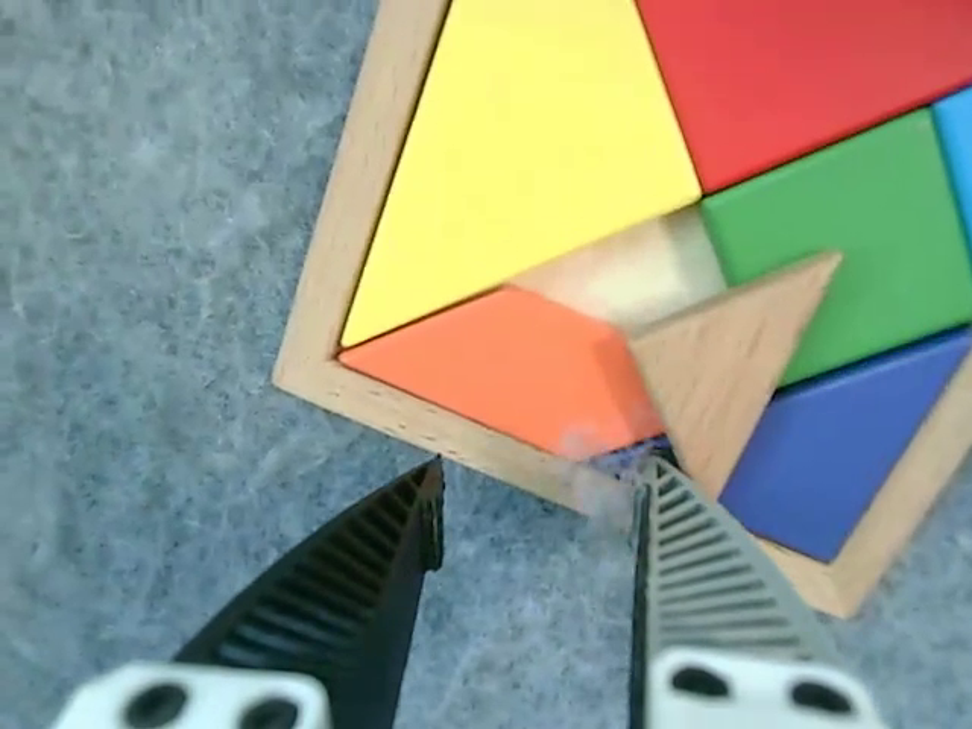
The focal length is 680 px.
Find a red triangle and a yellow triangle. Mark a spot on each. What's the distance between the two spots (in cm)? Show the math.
Red triangle: pixel (805, 70), depth ≈ 10.4 cm
Yellow triangle: pixel (533, 137), depth ≈ 11.4 cm
Offset across the image ≈ 4.1 cm
Depth offset = 11.4 - 10.4 = 1.0 cm
Total distance = √(offset across the image² + depth offset²) = √(4.1² + 1.0²) = 4.2 cm
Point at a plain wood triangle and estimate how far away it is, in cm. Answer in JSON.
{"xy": [729, 357], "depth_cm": 11.7}
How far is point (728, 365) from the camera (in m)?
0.118
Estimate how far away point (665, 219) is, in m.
0.119
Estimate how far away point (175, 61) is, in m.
0.127
